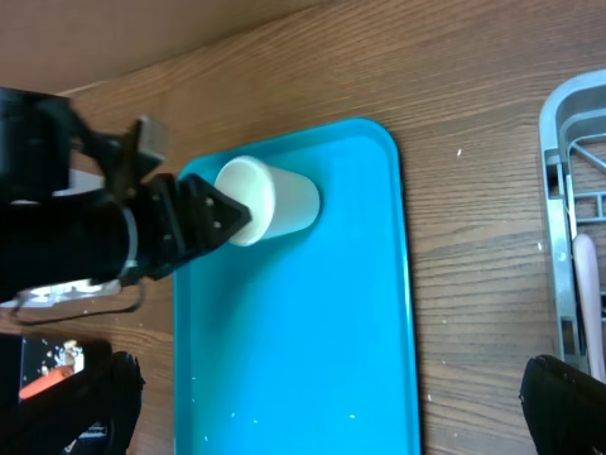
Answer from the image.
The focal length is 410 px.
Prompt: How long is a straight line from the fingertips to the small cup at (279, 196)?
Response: 10.7 in.

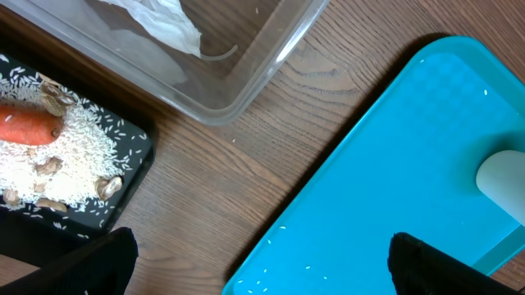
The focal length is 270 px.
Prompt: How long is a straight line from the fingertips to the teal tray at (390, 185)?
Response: 10.1 in.

